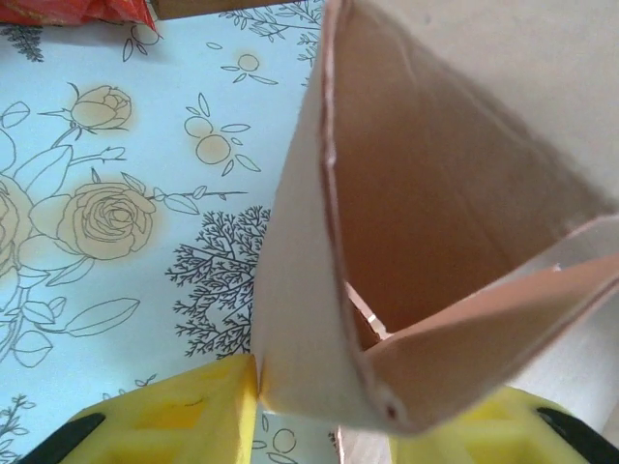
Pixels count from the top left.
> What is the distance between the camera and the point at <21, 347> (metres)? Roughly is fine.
0.10 m, roughly.
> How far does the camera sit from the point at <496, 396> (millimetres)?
Approximately 68 mm.
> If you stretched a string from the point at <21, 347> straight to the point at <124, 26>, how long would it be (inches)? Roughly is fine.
About 5 in.
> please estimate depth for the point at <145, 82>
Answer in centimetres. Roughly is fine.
I'd say 14 cm.
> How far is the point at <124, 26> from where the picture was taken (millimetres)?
Looks like 139 mm.
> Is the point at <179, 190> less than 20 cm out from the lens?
Yes
